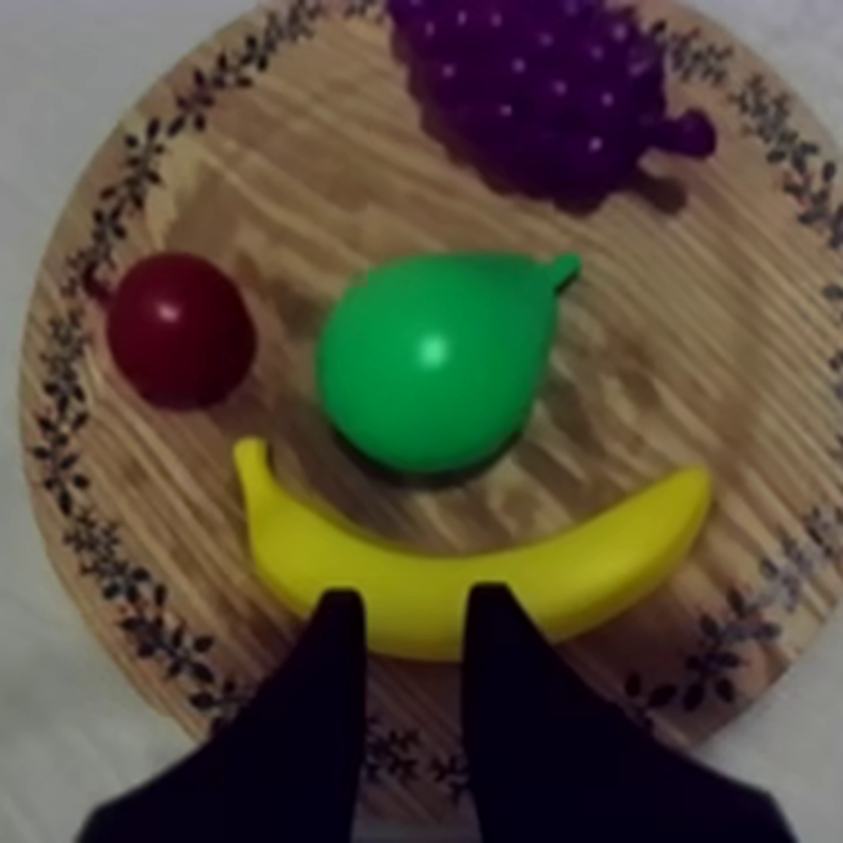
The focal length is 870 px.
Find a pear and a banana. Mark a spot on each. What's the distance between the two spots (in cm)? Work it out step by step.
Pear: pixel (431, 362), depth ≈ 23.9 cm
Banana: pixel (579, 575), depth ≈ 25.1 cm
Difference across the image ≈ 7.6 cm
Depth difference = 25.1 − 23.9 = 1.2 cm
Total distance = √(difference across the image² + depth difference²) = √(7.6² + 1.2²) = 7.7 cm
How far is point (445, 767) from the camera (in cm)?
27.4
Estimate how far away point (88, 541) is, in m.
0.310
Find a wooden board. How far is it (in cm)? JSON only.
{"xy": [270, 169], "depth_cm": 32.9}
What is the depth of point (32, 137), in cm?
36.3
